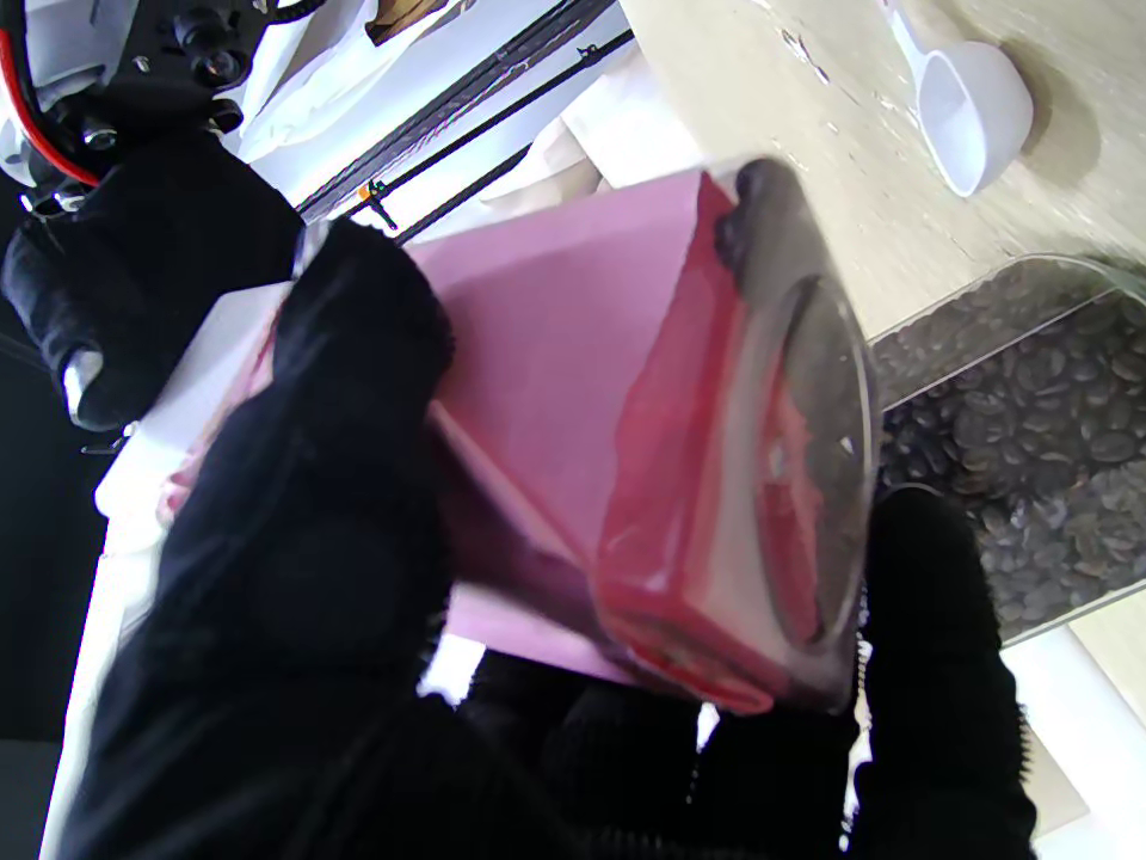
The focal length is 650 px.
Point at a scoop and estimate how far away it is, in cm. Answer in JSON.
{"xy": [971, 87], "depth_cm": 20.7}
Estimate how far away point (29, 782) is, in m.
1.817
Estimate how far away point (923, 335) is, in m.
0.234
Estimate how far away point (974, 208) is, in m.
0.284
